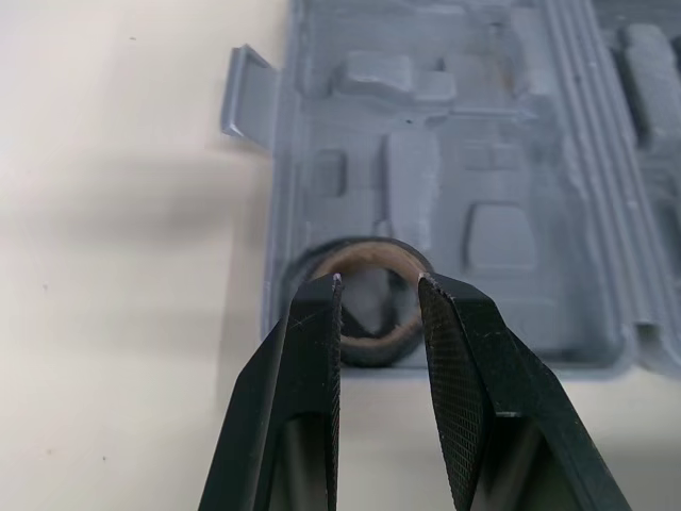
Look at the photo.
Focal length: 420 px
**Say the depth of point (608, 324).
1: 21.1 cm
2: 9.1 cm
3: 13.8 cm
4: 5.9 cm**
3

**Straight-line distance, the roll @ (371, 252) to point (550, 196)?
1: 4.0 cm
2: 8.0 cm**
2

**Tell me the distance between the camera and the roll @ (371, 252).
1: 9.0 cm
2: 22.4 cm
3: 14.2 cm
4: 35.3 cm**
3

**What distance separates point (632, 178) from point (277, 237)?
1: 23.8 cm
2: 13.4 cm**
2

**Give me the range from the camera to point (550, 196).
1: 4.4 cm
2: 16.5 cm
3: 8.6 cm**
2

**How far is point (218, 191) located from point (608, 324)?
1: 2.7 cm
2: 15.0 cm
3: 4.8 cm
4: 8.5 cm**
2

